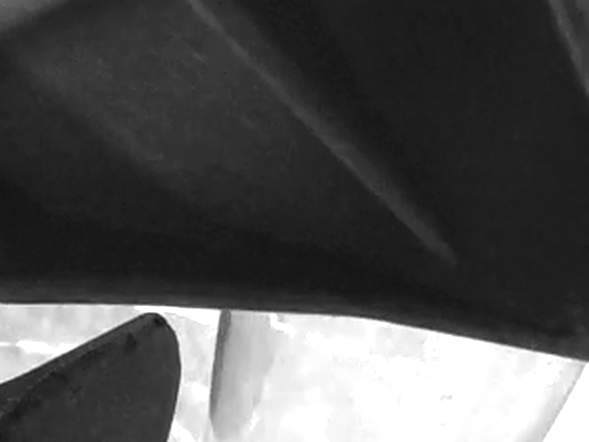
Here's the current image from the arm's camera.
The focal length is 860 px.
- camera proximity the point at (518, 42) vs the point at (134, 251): the point at (518, 42)
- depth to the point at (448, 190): 80 mm
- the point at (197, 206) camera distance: 82 mm
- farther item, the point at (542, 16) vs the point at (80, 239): the point at (80, 239)
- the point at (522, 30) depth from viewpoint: 64 mm
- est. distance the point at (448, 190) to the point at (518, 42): 18 mm
